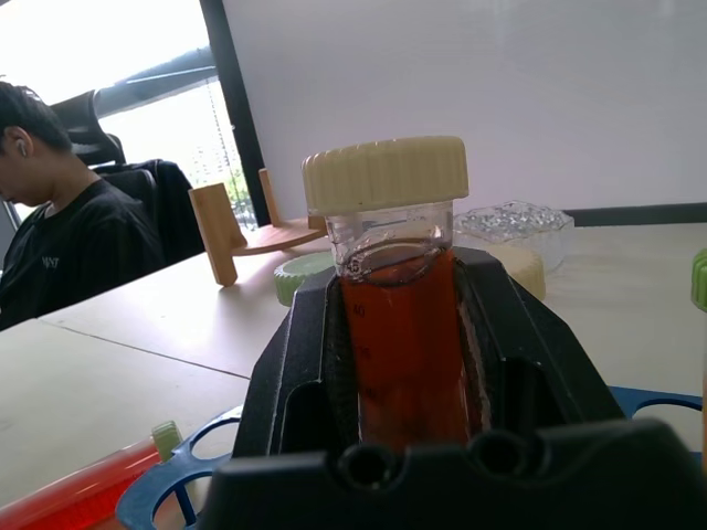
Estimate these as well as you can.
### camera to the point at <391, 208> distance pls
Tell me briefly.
The point at <391, 208> sits about 7.9 cm away.

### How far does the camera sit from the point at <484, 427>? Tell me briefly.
The depth is 7.1 cm.

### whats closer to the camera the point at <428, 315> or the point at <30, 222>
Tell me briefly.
The point at <428, 315> is nearer the lens.

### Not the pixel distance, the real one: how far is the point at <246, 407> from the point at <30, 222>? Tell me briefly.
About 129.1 cm.

